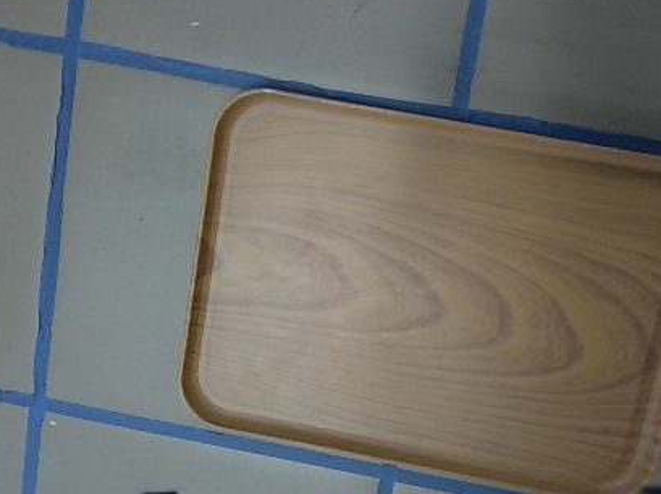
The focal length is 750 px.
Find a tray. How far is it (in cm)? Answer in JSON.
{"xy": [435, 294], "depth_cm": 47.0}
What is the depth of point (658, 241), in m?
0.452
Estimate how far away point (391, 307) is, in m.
0.474
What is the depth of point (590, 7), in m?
0.435
